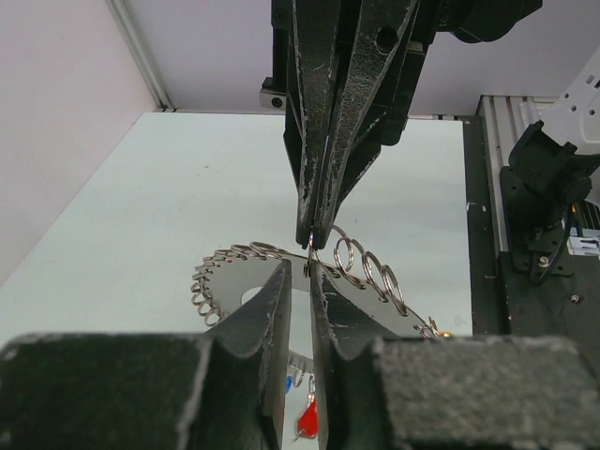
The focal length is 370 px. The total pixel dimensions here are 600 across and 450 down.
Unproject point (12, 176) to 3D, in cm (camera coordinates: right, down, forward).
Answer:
(-46.5, -8.2, 58.0)

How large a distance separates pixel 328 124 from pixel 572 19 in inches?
27.35

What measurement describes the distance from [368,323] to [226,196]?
58.0 centimetres

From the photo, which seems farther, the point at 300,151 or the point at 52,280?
the point at 52,280

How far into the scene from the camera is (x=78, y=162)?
2.279 feet

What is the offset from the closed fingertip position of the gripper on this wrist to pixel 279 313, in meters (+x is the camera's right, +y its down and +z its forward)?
(-0.005, 0.006, -0.047)

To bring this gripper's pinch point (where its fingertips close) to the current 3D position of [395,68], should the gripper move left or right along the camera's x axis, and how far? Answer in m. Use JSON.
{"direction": "right", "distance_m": 0.042}

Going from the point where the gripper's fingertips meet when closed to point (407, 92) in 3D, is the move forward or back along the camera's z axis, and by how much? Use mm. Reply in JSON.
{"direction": "forward", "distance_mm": 28}

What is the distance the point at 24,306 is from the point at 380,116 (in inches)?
24.23

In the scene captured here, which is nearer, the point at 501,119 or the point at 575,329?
the point at 575,329

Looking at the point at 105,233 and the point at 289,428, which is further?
the point at 105,233

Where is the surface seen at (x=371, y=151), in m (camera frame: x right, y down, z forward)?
(0.035, -0.039, 0.189)

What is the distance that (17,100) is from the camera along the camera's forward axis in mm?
576

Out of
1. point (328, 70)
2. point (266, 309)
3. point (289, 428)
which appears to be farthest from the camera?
point (289, 428)

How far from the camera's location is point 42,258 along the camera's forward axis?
0.604 meters

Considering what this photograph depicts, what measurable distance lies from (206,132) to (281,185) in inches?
9.64

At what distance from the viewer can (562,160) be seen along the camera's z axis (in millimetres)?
403

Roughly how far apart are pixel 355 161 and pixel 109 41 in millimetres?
782

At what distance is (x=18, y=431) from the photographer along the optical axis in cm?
3.0

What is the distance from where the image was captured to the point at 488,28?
228mm

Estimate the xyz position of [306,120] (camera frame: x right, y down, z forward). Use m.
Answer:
(0.001, -0.042, 0.142)

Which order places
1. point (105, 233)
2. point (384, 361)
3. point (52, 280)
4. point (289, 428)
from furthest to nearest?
point (105, 233), point (52, 280), point (289, 428), point (384, 361)

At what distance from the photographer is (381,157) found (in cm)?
65.4

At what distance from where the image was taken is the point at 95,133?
0.725m

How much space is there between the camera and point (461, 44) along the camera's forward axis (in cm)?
65.9

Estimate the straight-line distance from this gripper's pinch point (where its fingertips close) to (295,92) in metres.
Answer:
0.085

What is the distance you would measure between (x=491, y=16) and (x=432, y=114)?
58.3 centimetres
